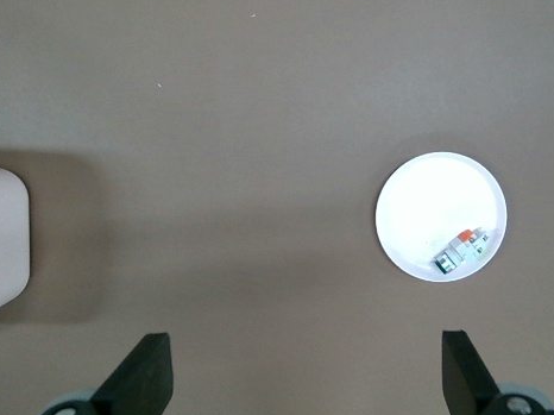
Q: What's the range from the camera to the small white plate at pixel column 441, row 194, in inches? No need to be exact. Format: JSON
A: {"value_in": 26}
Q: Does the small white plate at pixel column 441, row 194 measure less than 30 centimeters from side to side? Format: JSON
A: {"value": true}
